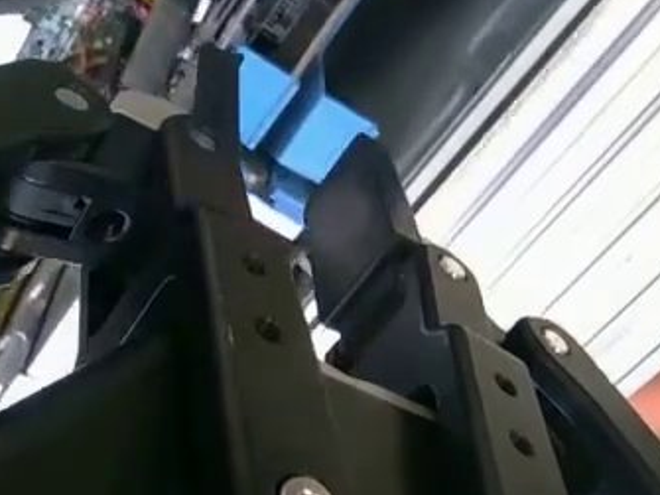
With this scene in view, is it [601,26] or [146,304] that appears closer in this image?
[146,304]

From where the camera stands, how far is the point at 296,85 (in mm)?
230

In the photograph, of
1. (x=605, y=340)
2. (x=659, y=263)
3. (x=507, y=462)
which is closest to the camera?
(x=507, y=462)

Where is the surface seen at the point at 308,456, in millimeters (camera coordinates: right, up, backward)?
(-2, -19, -73)

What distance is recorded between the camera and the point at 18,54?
0.348 meters

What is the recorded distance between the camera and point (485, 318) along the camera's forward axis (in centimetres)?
11.8

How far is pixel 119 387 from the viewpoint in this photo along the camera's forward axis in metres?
0.077

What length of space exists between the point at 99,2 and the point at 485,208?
0.744ft

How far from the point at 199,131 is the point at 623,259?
38.3 cm

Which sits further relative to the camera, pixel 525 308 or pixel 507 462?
pixel 525 308

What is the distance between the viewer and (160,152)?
0.110 meters

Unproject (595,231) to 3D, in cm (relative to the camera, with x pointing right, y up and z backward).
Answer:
(14.4, 1.0, -44.2)

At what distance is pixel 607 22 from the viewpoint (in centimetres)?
37.4

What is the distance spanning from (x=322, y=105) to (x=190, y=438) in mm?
170

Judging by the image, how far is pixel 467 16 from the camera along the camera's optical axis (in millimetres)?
267

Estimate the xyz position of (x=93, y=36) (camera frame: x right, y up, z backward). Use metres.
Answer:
(-0.110, 0.098, -0.347)

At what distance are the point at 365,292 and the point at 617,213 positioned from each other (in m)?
0.333

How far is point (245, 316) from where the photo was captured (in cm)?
8.3

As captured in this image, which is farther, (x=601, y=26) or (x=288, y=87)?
(x=601, y=26)

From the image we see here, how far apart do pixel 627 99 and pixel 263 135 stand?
9.29 inches

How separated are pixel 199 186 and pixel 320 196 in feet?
0.186

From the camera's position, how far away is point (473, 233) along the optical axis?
43.9cm

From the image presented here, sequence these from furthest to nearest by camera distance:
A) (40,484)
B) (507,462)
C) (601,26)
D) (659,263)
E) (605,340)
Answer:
(605,340) > (659,263) > (601,26) > (507,462) > (40,484)
